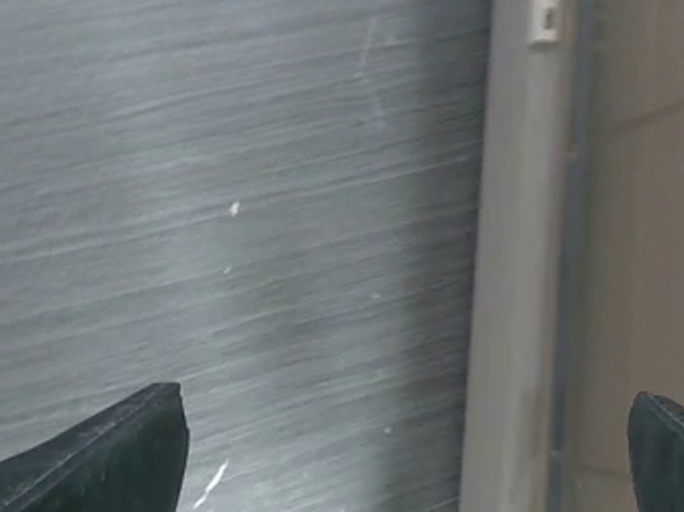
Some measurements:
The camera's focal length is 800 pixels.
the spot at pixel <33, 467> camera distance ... 4.1 inches
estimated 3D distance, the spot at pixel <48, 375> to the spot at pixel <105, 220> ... 2.7 inches
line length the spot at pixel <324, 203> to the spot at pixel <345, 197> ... 0.4 inches
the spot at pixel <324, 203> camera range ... 14.8 inches
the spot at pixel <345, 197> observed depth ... 14.9 inches
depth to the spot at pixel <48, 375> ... 13.6 inches
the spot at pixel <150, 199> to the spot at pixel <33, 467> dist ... 10.5 inches
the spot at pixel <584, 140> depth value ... 10.9 inches
